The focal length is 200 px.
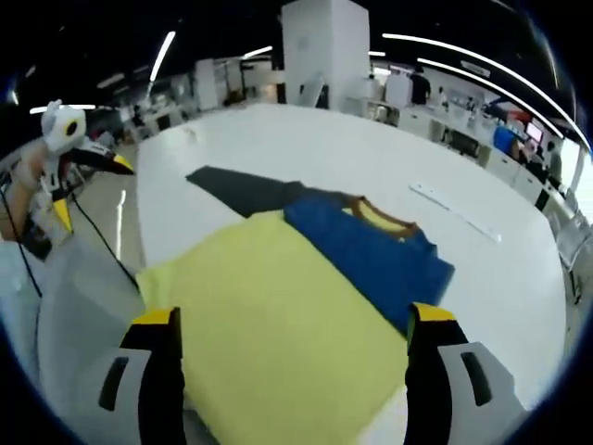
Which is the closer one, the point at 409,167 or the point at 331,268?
the point at 331,268

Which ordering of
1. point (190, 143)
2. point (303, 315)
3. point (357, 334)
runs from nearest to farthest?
point (357, 334), point (303, 315), point (190, 143)

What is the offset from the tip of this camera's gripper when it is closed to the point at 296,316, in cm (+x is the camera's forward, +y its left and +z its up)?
(9.2, 0.8, -5.8)

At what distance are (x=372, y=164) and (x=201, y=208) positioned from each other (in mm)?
472

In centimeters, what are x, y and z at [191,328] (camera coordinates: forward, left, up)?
(20.3, 13.2, -13.7)

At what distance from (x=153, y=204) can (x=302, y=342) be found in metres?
0.482

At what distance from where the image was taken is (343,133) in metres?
0.756

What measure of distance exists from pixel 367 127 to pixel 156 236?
0.973 m

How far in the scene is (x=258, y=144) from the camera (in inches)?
26.50

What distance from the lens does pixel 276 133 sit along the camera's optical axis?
2.498 feet

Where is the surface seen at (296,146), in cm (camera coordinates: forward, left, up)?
(63.1, -1.0, 25.7)

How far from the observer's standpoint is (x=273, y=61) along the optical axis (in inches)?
101.10

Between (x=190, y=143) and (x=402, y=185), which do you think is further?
(x=190, y=143)

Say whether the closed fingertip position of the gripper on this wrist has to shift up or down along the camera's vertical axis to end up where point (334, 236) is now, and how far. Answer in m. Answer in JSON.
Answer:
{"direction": "up", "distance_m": 0.033}

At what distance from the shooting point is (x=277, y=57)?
2493 mm

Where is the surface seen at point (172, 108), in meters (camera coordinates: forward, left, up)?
(4.140, 3.449, 3.294)

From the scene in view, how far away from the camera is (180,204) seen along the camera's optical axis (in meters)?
0.413

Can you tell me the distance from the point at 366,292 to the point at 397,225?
157 mm

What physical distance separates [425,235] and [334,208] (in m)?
0.188

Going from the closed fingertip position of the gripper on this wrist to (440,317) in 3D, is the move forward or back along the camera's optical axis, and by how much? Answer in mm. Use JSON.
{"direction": "back", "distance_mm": 54}

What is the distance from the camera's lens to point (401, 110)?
5.745 ft

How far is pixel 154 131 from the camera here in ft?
13.506

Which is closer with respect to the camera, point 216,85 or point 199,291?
point 199,291

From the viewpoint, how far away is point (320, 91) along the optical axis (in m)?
1.226

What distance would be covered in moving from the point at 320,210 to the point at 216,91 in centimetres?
634.5

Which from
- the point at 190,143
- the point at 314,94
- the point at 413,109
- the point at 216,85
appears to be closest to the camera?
the point at 190,143

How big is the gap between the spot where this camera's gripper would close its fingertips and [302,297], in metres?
0.119
